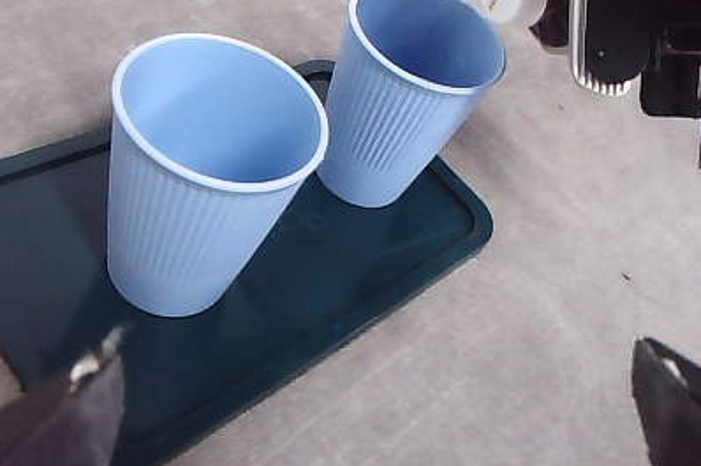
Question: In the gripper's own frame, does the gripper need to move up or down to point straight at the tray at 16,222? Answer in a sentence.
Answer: For pointing at the tray at 16,222, the required vertical shift in the tool frame is down.

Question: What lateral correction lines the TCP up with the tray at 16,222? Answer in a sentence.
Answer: The lateral offset of the tray at 16,222 from the gripper fingertips is 16.7 cm to the left.

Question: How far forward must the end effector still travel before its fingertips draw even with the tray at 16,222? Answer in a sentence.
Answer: Along the gripper's pointing direction, the tray at 16,222 lies ahead of the fingertips by 23.2 cm.

